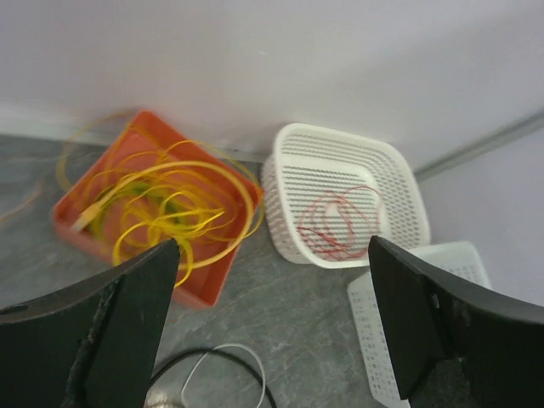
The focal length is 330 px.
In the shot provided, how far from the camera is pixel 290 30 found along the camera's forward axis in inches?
13.74

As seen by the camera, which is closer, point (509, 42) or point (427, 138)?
point (509, 42)

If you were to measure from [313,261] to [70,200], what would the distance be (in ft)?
1.024

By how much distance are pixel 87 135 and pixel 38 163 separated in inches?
2.74

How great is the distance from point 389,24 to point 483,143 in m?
0.502

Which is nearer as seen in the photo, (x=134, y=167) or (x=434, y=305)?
(x=434, y=305)

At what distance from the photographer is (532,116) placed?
2.163 feet

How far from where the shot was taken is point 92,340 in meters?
0.080

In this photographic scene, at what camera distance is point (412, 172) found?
0.864 meters

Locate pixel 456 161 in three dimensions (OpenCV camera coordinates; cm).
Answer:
(42.6, -10.3, 78.4)

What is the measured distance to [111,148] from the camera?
39.9 cm

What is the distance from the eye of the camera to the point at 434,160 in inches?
31.97

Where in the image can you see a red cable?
[336,221]

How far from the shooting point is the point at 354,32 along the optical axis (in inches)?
14.54

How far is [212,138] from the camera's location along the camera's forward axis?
52.4 cm

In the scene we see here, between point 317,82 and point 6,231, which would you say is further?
point 317,82

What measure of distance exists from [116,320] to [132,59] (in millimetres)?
328

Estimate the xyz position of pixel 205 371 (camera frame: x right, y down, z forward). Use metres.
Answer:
(-0.091, 0.209, 0.418)
